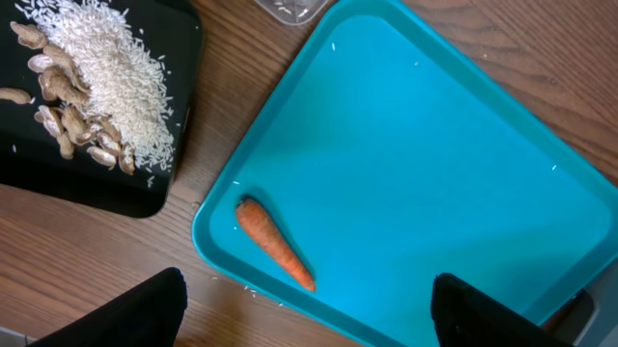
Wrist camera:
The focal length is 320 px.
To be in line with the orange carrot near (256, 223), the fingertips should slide 5 centimetres to the left.
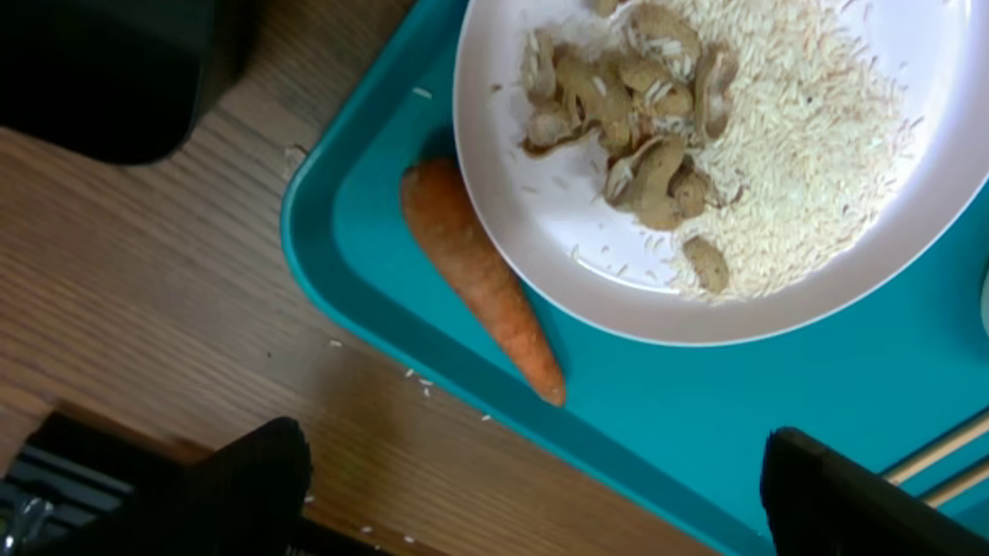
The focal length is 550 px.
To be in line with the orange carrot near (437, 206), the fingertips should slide 3 centimetres to the left.
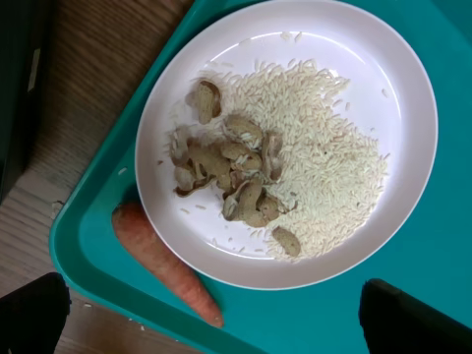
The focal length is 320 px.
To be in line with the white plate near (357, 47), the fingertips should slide 8 centimetres to the right.
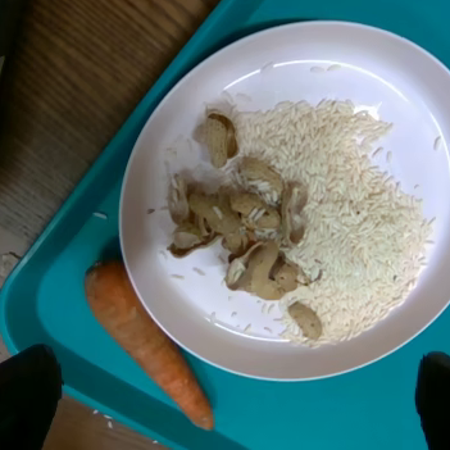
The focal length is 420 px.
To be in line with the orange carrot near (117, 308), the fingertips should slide 6 centimetres to the left.
